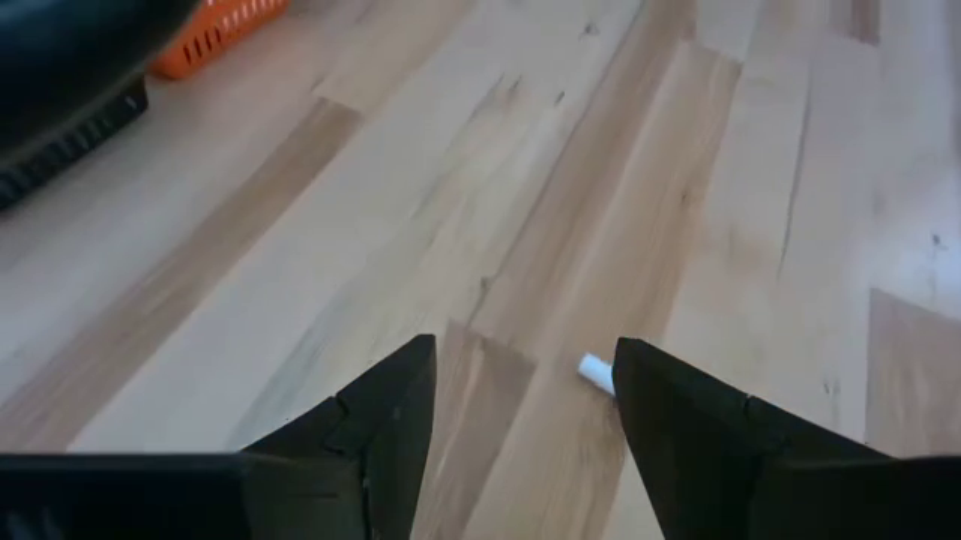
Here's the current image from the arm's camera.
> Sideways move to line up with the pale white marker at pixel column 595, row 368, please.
right 1.3in
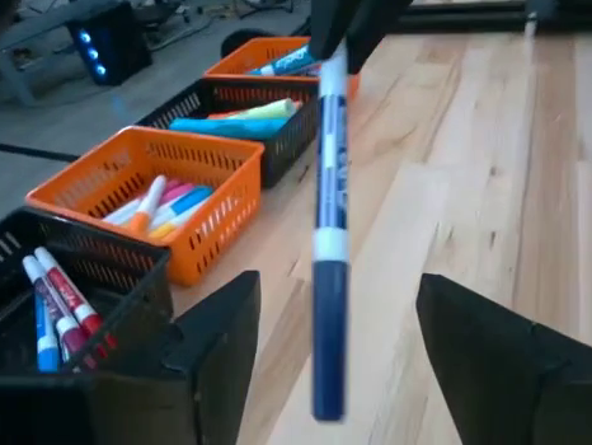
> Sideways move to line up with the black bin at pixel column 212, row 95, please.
left 4.3in
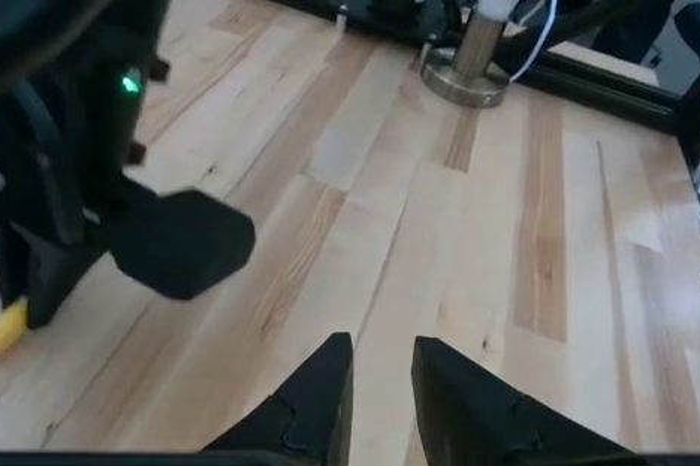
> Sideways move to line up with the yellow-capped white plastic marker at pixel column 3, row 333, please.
left 7.0in
